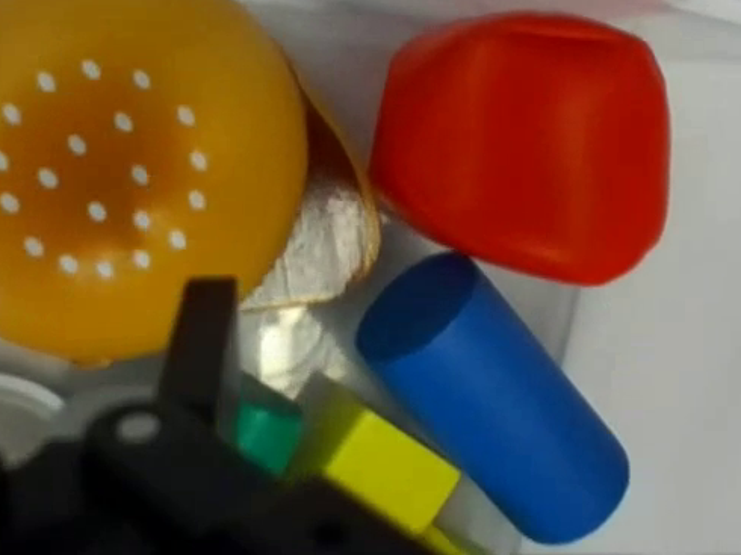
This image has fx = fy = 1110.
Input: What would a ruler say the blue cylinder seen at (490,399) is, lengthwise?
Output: 6.7 centimetres.
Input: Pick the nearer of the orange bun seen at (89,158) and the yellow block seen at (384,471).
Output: The orange bun.
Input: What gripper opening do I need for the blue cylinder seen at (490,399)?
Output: 2.9 centimetres.
